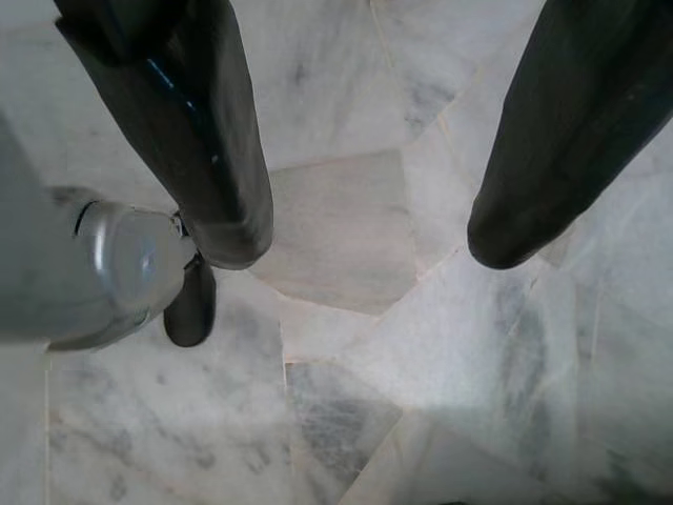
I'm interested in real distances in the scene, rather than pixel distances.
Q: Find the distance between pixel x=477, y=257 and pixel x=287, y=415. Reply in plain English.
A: About 54.6 cm, straight-line.
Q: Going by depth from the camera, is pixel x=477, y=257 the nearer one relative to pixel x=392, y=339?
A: yep
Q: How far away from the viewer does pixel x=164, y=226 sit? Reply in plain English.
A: Somewhere near 28.9 cm.
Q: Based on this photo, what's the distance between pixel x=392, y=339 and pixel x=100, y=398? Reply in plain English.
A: Around 41.6 cm, point to point.
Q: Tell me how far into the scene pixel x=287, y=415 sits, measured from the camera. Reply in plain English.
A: About 58.9 cm from the camera.
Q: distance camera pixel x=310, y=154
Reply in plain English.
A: The depth is 63.4 cm.
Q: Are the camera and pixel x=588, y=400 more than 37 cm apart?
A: yep
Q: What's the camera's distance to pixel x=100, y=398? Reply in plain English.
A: 55.9 cm or so.
